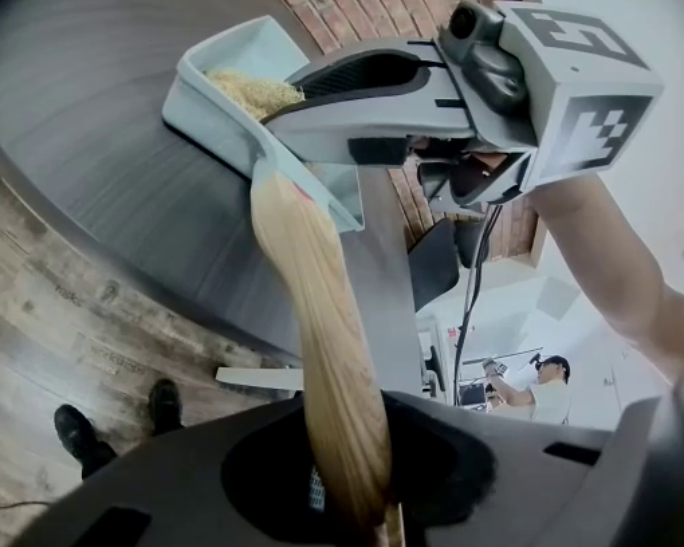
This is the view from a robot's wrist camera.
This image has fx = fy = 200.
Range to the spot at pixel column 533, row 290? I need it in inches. 37.7 in
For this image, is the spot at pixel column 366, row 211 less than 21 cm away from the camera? no
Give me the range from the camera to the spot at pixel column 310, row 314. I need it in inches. 3.1 in
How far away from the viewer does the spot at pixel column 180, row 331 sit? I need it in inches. 25.8 in
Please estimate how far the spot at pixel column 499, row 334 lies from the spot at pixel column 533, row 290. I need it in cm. 57.6 cm
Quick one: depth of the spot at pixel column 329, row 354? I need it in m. 0.072 m
